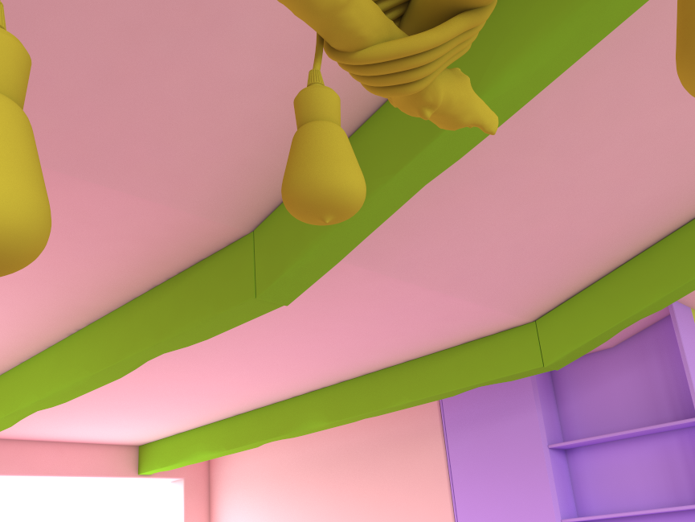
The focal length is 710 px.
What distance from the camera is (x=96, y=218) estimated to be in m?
2.50

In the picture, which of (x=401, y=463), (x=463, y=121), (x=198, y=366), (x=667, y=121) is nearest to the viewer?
(x=463, y=121)

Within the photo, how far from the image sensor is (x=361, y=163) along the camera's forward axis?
2.33m

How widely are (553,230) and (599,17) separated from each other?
1499 millimetres

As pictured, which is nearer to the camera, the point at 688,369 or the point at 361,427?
the point at 688,369

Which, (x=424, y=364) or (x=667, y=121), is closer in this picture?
(x=667, y=121)

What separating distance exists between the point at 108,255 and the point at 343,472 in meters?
3.72

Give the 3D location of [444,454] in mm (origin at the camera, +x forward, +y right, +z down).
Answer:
(5244, 722, 1433)

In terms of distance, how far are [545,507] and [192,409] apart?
2.68 metres

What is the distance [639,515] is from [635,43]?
3.10m

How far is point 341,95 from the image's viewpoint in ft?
7.39

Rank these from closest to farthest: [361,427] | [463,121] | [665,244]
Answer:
1. [463,121]
2. [665,244]
3. [361,427]

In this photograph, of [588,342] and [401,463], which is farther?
[401,463]

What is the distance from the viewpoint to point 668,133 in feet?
9.51

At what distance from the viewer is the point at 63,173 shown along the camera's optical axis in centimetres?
221

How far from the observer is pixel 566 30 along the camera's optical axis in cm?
192

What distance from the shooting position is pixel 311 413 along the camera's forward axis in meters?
5.19

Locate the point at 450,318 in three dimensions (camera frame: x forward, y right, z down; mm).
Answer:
(3888, 563, 317)

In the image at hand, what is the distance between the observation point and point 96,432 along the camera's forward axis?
19.6ft

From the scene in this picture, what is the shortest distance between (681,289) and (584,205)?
2.71 feet

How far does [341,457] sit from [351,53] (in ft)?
17.7

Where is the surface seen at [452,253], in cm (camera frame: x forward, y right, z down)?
(322, 48, -3)

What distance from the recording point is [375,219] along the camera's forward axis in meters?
2.37
